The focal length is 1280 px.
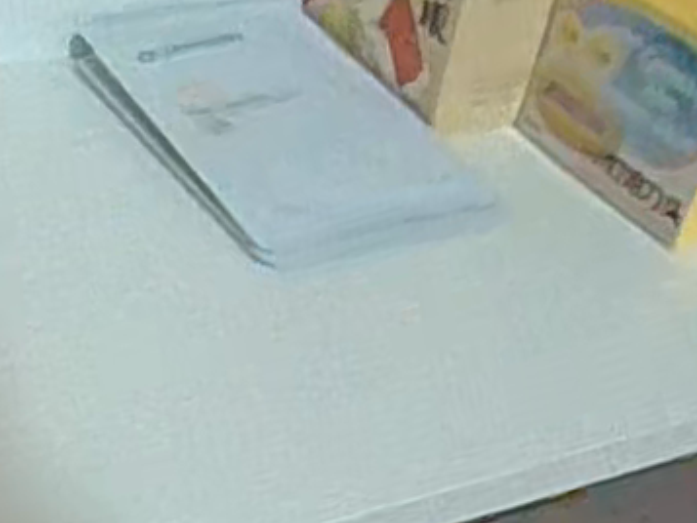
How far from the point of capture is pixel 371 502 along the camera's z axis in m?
0.389

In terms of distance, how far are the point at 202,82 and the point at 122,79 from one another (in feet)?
0.106

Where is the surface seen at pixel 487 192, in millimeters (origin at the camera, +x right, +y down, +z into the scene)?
(50, -25, 496)

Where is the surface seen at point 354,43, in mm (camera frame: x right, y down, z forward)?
(1, -93, 560)

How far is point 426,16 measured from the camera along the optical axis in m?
0.520

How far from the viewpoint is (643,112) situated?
1.623 feet

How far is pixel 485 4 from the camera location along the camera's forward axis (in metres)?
0.512

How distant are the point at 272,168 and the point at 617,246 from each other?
0.130 meters

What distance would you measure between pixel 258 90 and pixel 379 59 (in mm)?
59

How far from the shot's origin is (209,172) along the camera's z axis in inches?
18.80

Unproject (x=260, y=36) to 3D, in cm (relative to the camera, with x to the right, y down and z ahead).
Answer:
(-3.9, -9.7, 55.8)

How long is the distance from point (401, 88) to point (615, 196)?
96mm

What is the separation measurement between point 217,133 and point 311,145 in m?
0.036

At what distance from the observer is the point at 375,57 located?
549 mm

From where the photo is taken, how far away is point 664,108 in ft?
1.598

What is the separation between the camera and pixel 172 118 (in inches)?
19.48

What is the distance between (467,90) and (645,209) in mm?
83

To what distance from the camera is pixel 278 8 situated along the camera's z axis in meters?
0.583
